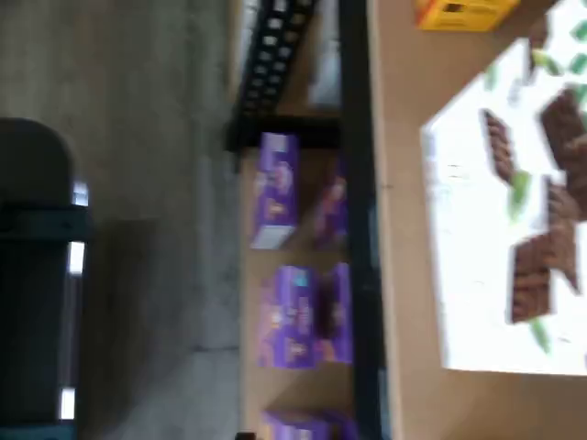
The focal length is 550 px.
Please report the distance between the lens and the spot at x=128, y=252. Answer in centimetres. About 99.5cm
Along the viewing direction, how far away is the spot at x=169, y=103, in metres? About 1.077m
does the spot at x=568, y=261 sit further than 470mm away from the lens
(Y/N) N
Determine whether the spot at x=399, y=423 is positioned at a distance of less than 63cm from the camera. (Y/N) Y
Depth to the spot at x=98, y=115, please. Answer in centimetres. About 104.5cm
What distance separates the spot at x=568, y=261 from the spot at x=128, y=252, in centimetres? About 88.8cm
